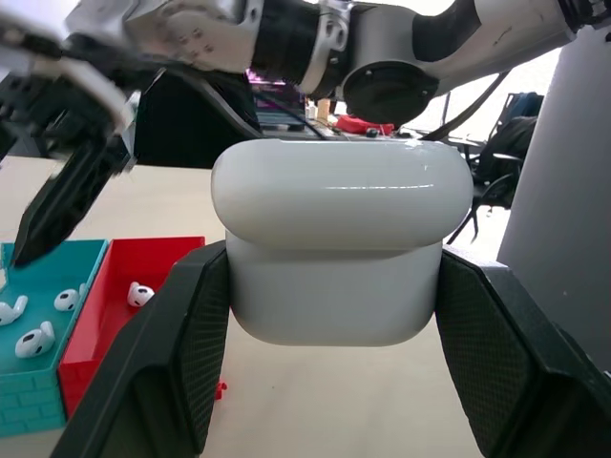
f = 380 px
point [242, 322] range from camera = 93 mm.
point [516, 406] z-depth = 61 mm.
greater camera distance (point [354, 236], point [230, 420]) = Point [230, 420].
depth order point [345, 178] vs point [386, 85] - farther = Point [386, 85].
